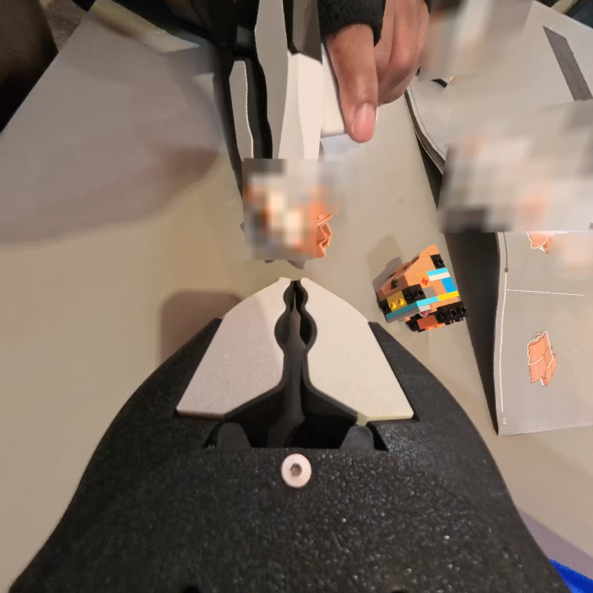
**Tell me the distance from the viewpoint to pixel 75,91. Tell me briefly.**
It's about 17.1 cm away.

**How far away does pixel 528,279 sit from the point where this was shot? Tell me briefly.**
It's about 17.4 cm away.

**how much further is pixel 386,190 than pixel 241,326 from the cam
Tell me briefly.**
by 12.1 cm

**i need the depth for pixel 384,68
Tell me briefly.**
Depth: 13.7 cm.

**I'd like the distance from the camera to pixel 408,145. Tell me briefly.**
23.9 cm from the camera.

